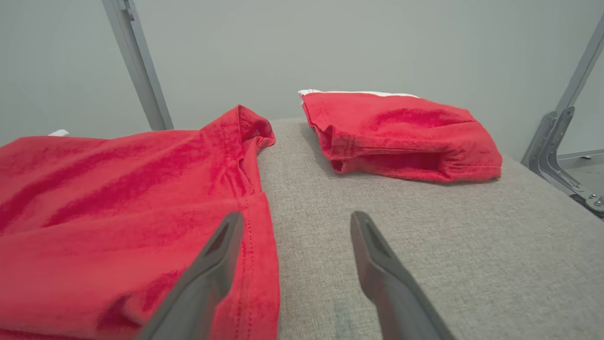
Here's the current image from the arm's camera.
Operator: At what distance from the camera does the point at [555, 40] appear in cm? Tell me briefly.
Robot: 60.1 cm, roughly.
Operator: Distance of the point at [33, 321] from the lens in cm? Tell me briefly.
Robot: Around 10.1 cm.
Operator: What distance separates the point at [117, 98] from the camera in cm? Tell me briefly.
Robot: Around 59.2 cm.
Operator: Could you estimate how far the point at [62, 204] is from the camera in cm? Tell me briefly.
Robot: 18.3 cm or so.
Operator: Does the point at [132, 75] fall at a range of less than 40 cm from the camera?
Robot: No
